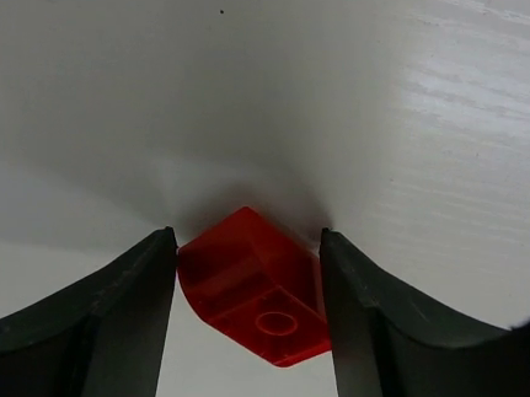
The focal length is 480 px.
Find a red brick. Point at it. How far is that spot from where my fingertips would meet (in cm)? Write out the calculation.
Where the fingertips would meet: at (245, 238), depth ≈ 14.9 cm
Red brick: at (257, 289), depth ≈ 13.0 cm
Forward = object depth − fingertip depth = 13.0 − 14.9 = -1.9 cm
Right of the fingertips ≈ 0.4 cm
Down from the fingertips ≈ 1.1 cm
Distance = √(forward² + right² + down²) = √((-1.9)² + 0.4² + 1.1²) = 2.2 cm
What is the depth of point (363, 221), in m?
0.14
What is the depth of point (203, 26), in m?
0.11
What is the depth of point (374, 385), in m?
0.07
